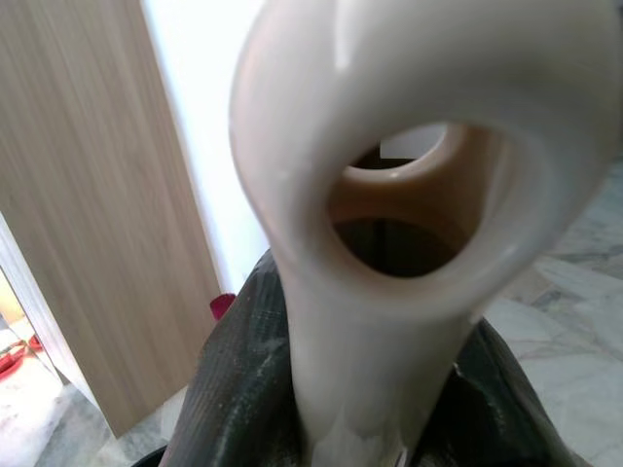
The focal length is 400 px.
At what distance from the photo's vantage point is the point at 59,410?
1198mm

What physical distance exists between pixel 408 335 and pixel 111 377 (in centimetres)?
115.3

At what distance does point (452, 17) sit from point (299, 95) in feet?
0.071

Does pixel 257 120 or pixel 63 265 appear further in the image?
pixel 63 265

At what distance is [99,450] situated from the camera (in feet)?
3.395

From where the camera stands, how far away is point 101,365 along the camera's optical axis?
0.993 metres

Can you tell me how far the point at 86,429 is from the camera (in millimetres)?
1110

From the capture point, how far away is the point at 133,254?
100.9cm

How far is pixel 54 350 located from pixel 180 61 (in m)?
0.853

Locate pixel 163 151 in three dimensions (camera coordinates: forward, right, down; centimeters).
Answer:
(102.3, -38.3, -21.0)

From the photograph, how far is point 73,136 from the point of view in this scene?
87.2cm

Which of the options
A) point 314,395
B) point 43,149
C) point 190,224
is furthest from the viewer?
point 190,224

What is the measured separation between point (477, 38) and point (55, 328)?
1.102 metres

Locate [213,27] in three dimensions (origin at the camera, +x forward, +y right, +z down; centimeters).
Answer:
(81.0, -20.0, -42.0)

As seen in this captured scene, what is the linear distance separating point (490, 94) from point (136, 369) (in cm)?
119.6

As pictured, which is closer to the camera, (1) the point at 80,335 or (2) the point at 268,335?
(2) the point at 268,335

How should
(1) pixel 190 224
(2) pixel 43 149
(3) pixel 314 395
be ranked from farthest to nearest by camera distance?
(1) pixel 190 224 → (2) pixel 43 149 → (3) pixel 314 395

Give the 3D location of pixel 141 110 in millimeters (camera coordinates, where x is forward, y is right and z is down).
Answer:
(966, -414, -298)

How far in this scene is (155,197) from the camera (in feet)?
3.373

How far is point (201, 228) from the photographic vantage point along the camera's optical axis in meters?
1.152

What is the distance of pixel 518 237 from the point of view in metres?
0.061

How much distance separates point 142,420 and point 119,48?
0.969 m
